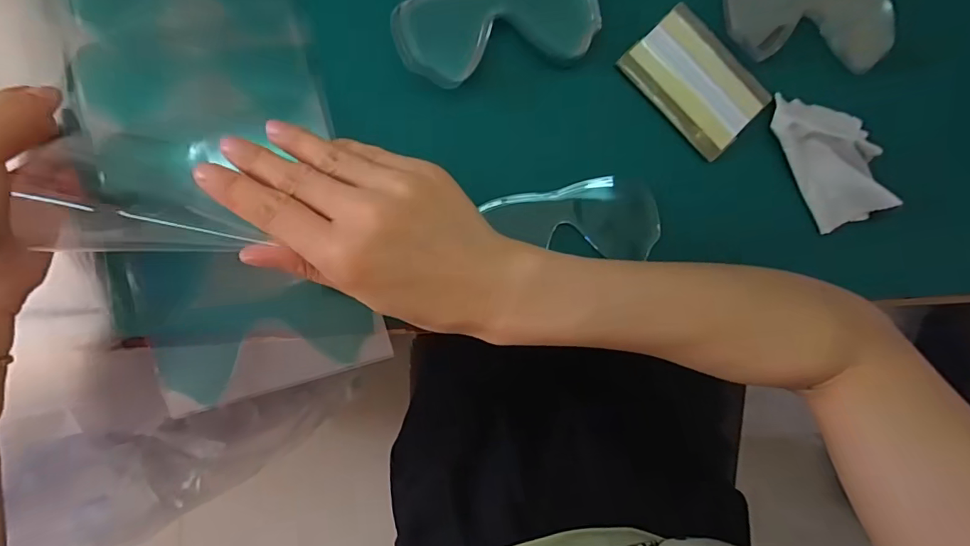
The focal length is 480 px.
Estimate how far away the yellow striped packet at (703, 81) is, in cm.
36.1
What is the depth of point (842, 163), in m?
0.352
